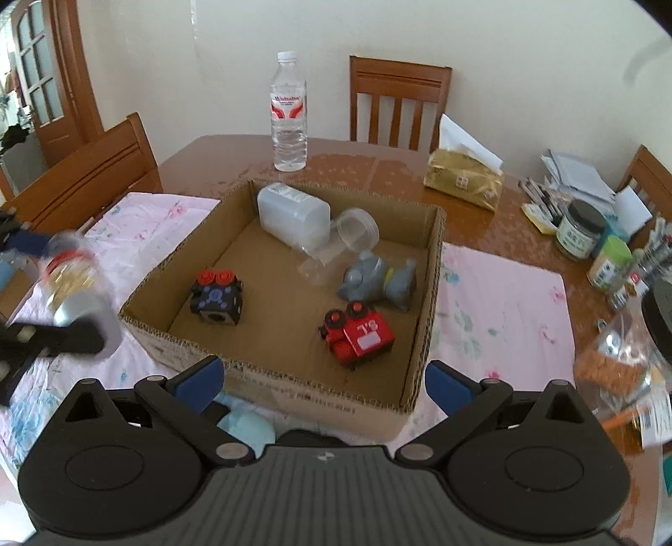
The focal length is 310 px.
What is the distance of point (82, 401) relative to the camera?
0.067m

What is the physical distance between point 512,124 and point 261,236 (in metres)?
1.164

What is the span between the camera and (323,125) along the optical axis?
122.4 cm

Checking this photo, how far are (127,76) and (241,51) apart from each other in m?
0.769

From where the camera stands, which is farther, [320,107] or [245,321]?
[320,107]

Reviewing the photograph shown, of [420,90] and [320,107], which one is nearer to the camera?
[420,90]

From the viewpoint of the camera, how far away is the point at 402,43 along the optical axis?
87.4cm

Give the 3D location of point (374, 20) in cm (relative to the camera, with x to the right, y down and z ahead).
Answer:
(18.1, -98.9, 83.2)

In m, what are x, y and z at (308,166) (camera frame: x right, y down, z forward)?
(-0.032, -0.226, 0.553)

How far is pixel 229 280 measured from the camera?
29.5 cm

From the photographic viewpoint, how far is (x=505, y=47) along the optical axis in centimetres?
74.4

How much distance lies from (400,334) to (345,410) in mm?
111

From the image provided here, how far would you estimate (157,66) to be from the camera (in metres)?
1.122

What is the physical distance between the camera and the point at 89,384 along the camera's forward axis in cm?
7.3

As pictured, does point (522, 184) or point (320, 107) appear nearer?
point (522, 184)

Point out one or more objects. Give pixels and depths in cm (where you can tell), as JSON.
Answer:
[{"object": "water bottle", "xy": [289, 114]}, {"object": "big black-lidded jar", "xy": [630, 336]}, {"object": "brown table", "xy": [378, 164], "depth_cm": 55.4}, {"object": "pink cloth", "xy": [504, 303], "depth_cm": 32.7}, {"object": "grey toy", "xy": [378, 279], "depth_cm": 29.1}, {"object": "white container", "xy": [294, 216], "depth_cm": 32.8}]

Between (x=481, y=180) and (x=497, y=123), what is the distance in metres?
0.855

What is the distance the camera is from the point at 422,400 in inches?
10.11
